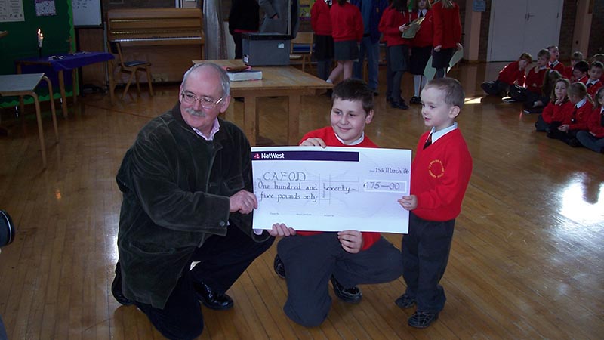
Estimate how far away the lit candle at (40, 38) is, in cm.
642.0
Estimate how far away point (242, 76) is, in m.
4.55
